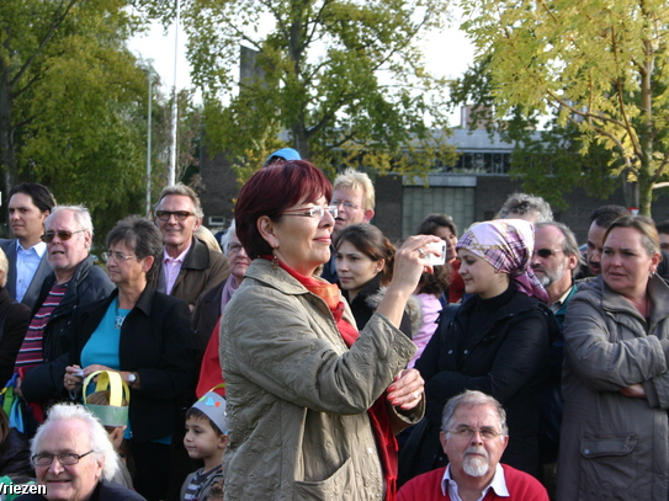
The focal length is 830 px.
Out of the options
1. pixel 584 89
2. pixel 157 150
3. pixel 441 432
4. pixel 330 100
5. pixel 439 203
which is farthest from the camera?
pixel 439 203

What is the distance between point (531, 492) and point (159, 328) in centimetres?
236

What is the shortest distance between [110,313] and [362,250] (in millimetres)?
1593

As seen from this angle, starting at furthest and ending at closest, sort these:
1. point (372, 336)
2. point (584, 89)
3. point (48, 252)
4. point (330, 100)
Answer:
1. point (330, 100)
2. point (584, 89)
3. point (48, 252)
4. point (372, 336)

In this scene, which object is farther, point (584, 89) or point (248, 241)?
point (584, 89)

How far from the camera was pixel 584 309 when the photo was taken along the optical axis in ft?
13.0

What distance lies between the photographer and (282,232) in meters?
2.44

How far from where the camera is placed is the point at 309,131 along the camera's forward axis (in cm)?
2417

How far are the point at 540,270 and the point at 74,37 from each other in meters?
23.8

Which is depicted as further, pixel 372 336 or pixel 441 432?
pixel 441 432

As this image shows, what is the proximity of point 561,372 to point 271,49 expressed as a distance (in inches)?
804

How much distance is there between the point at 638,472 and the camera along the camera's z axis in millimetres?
3699

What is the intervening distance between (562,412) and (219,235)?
558 centimetres

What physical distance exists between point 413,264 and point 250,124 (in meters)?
21.9

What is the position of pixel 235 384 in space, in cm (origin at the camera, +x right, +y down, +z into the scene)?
(-28, 38, 234)

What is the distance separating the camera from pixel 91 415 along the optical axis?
166 inches

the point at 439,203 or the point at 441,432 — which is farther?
the point at 439,203

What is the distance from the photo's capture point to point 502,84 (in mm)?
9035

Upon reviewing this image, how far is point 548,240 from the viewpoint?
16.0ft

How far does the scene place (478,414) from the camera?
364cm

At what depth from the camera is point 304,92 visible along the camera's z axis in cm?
2355

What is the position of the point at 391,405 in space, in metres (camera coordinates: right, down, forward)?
(0.17, 0.47, 2.52)

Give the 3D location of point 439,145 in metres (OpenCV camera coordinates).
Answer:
(3.37, -3.37, 26.79)
